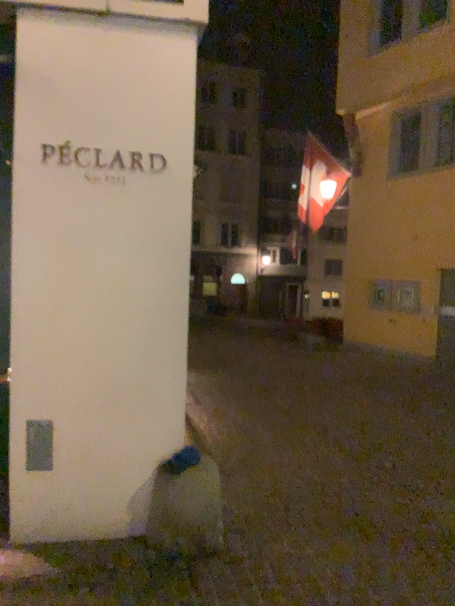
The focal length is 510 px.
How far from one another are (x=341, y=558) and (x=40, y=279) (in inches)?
93.1

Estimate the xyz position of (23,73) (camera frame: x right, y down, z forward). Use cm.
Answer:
(-112, -123, 281)

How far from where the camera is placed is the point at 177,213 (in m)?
2.99

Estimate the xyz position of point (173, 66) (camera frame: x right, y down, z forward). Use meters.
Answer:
(-0.31, -1.34, 2.96)

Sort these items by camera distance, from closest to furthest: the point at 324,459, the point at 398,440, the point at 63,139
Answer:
1. the point at 63,139
2. the point at 324,459
3. the point at 398,440

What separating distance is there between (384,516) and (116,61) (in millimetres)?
3407

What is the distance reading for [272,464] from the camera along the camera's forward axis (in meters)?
4.26

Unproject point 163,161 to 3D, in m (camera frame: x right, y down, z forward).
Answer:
(-0.37, -0.79, 2.96)

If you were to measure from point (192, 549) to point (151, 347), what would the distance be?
46.0 inches

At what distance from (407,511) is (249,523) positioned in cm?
121

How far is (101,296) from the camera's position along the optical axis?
2973mm

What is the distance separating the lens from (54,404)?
296 cm

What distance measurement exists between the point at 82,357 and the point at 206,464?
0.96m

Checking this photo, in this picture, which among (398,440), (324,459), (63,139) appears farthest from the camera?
(398,440)

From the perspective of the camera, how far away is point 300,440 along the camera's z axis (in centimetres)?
479

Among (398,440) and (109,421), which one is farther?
(398,440)

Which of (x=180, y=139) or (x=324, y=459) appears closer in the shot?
(x=180, y=139)

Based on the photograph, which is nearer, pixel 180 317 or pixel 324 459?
pixel 180 317

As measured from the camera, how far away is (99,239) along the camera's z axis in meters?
2.95

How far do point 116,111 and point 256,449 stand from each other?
120 inches

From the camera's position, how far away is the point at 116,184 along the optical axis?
294cm

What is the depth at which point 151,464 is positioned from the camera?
307 centimetres

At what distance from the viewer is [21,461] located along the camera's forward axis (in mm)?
2951
